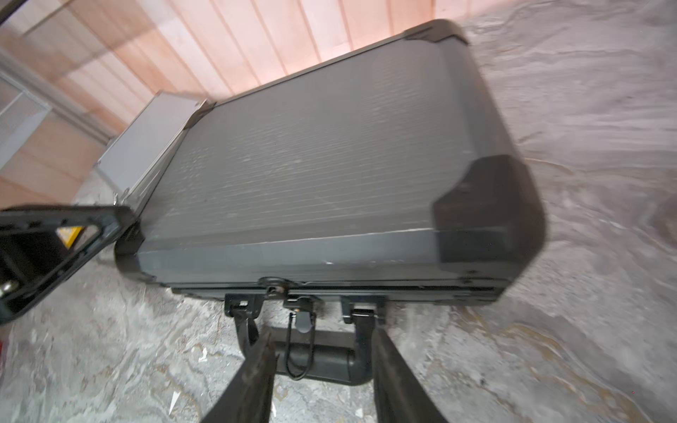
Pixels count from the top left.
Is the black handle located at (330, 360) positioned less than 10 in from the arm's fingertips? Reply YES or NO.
YES
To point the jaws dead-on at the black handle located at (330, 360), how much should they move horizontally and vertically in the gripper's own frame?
right: 0.2 in and down: 4.4 in
